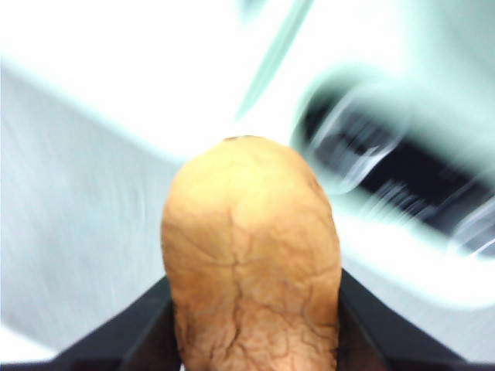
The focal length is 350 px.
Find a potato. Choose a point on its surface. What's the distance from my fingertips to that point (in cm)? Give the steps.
Where the fingertips would meet: at (256, 268), depth ≈ 12.3 cm
Potato: at (250, 241), depth ≈ 7.7 cm
Forward = object depth - fingertip depth = 7.7 - 12.3 = -4.6 cm
Right of the fingertips ≈ -0.2 cm
Down from the fingertips ≈ -1.7 cm
Distance = √(forward² + right² + down²) = √((-4.6)² + (-0.2)² + (-1.7)²) = 4.9 cm
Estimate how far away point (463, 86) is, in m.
0.167
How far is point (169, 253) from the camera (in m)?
0.084
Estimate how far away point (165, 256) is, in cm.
8.6
